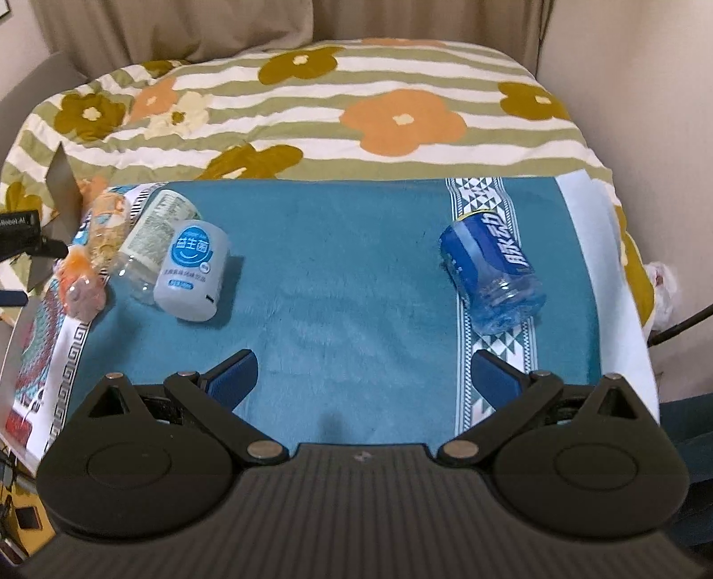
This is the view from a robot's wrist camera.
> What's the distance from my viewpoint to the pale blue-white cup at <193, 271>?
25.1 centimeters
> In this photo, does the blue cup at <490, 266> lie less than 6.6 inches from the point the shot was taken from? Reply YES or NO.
NO
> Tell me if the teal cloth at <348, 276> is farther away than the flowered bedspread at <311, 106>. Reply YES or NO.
NO
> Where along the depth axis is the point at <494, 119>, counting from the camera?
68.1 centimeters
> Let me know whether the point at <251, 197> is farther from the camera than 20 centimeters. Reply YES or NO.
YES
